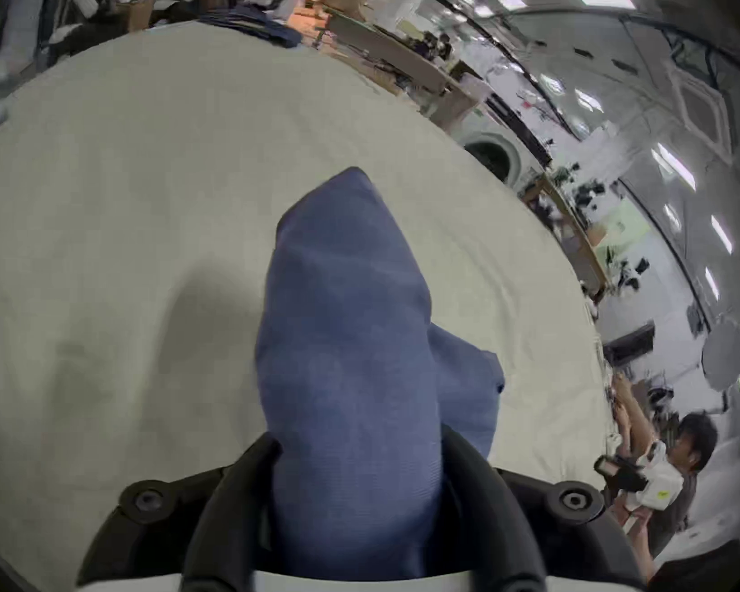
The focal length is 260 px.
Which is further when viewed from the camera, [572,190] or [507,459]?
[572,190]

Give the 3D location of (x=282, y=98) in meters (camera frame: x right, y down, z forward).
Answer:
(-0.117, -0.271, 0.270)

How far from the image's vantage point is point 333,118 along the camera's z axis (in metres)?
0.315

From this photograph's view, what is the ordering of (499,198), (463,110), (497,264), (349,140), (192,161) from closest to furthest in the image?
(192,161), (349,140), (497,264), (499,198), (463,110)

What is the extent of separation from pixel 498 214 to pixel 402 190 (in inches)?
15.30

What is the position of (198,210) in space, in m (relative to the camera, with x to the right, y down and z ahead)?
(-0.119, -0.059, 0.146)

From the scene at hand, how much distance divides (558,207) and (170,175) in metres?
1.907

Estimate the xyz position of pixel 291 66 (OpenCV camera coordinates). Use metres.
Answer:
(-0.149, -0.449, 0.350)

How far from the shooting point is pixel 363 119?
0.377m

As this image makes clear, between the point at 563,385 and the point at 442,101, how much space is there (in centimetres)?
152.4

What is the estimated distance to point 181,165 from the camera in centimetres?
14.7

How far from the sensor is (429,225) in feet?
1.036

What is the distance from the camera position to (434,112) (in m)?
1.271

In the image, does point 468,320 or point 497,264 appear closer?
point 468,320

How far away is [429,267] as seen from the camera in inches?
10.71

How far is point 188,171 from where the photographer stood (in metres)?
0.150

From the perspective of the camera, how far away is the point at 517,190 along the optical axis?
1.345 m

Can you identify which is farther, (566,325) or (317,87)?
(566,325)

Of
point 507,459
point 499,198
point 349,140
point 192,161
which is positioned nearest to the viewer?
point 192,161

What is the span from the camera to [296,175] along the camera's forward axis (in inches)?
8.44

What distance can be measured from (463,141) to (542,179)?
1.901ft

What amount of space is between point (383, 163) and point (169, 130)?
0.885 ft

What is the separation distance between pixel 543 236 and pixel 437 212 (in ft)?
2.828
